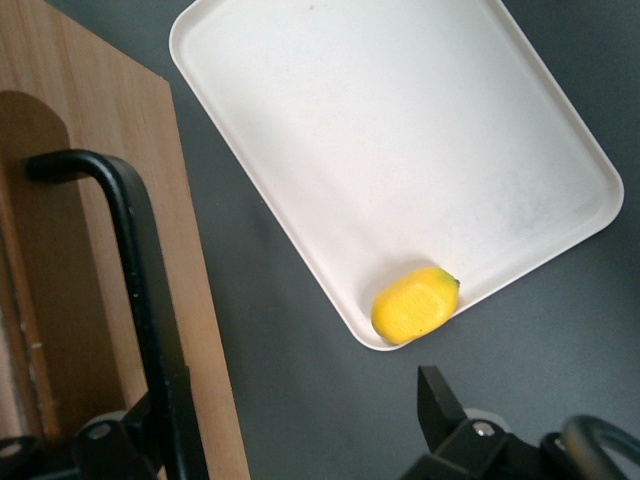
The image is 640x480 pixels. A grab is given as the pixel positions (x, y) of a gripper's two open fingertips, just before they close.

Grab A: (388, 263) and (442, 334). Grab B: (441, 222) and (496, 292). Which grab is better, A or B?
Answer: A

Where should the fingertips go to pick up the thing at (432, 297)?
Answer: [[392, 267], [434, 331]]

